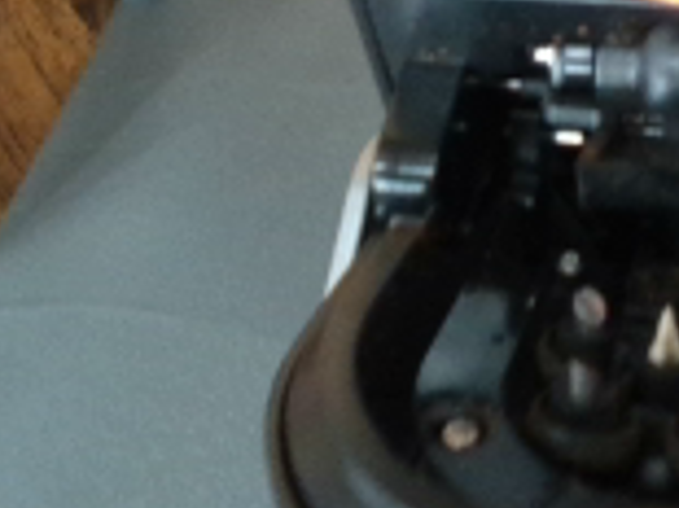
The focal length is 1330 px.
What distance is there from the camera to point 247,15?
0.647 meters

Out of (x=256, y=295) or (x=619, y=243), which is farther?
(x=256, y=295)

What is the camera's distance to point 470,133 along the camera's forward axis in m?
0.227

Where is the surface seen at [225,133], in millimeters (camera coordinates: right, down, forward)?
(-52, -54, 605)

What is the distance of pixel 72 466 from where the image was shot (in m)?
0.522

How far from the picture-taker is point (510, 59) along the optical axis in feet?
0.726

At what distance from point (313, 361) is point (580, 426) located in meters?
0.037

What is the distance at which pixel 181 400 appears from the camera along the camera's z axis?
0.527 m

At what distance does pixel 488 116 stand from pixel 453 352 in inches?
2.07

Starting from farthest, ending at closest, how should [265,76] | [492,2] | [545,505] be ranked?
[265,76] > [492,2] > [545,505]

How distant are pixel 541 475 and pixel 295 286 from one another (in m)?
0.379

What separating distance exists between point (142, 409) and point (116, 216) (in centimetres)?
10.4

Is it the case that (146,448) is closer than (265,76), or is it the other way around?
(146,448)

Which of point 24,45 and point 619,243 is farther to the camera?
point 24,45

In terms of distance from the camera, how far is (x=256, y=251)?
0.561 m

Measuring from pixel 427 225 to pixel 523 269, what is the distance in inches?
0.75

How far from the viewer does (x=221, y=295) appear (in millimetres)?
552

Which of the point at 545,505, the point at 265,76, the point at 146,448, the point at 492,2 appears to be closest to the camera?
the point at 545,505

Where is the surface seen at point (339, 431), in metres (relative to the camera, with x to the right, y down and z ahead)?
(0.000, 0.022, 0.167)

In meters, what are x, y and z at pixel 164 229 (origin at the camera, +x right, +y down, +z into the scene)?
(-0.075, -0.011, 0.582)

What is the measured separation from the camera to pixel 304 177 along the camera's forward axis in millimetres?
578

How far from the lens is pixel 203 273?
561mm

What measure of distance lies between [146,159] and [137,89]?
47 mm
